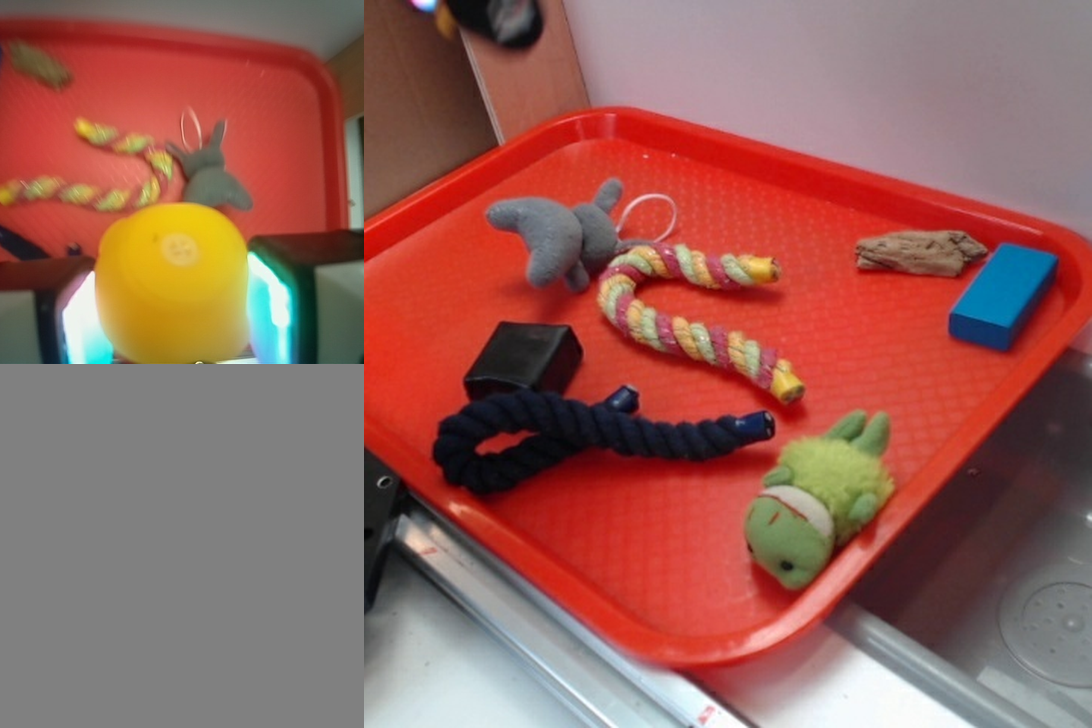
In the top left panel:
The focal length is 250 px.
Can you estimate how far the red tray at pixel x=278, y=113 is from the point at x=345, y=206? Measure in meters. 0.124
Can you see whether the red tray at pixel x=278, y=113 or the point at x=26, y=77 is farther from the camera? red tray at pixel x=278, y=113
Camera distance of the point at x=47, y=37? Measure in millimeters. 236
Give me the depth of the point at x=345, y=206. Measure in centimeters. 26.5
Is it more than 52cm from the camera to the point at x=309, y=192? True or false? False
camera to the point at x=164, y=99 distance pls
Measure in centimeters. 25.2
